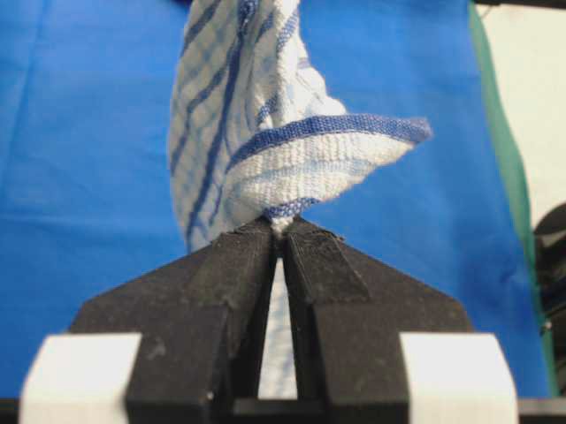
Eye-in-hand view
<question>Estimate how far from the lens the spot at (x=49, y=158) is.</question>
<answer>50.6 centimeters</answer>
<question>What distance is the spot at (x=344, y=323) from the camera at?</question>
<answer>8.9 centimeters</answer>
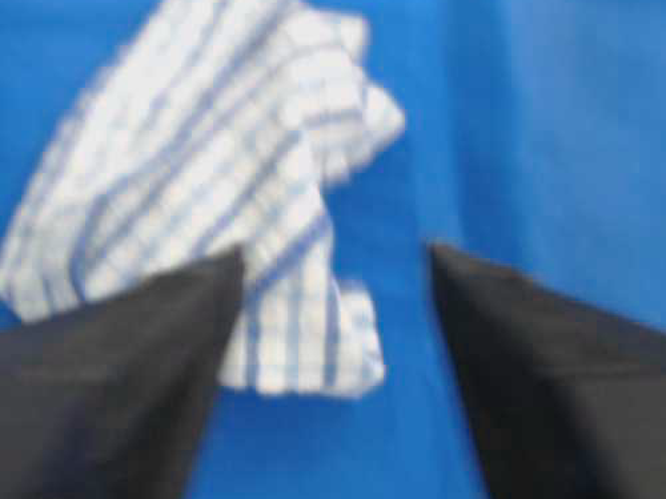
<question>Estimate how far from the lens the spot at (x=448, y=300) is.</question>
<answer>14.7 centimeters</answer>
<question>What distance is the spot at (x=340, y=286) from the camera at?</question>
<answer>34.2 centimeters</answer>
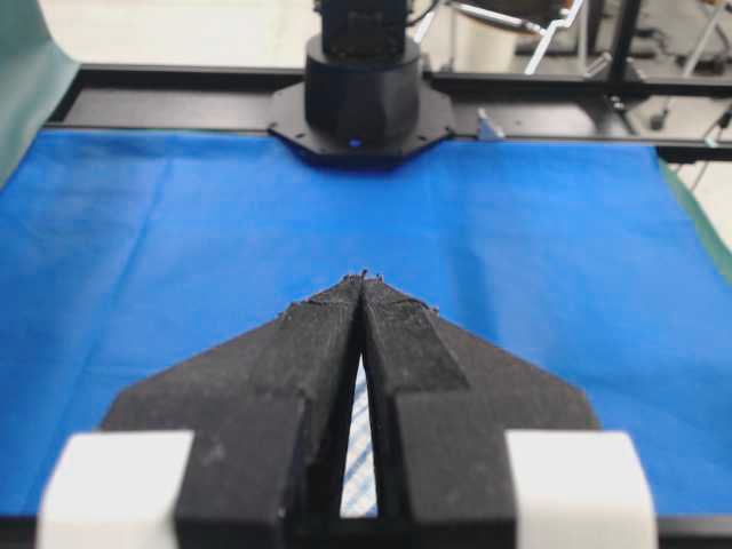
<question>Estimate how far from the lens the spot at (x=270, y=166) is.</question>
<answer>83.7 centimeters</answer>
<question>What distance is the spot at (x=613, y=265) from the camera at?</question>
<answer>67.6 centimeters</answer>
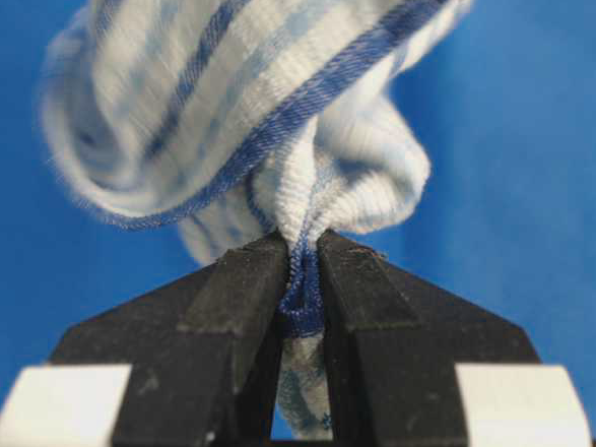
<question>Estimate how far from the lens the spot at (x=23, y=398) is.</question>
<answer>9.1 centimeters</answer>
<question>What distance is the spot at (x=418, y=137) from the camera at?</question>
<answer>30.9 centimeters</answer>
